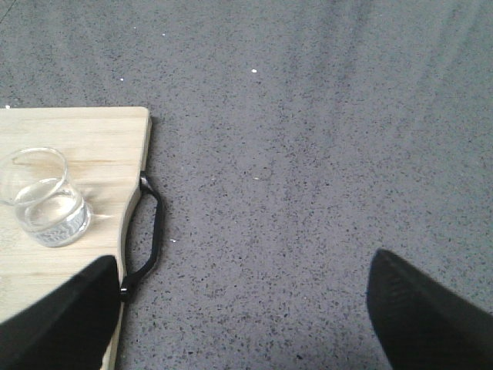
Query: Robot, how far are your fingertips from the dark strap handle at pixel (131, 280) (centimetres)?
Result: 18.2 centimeters
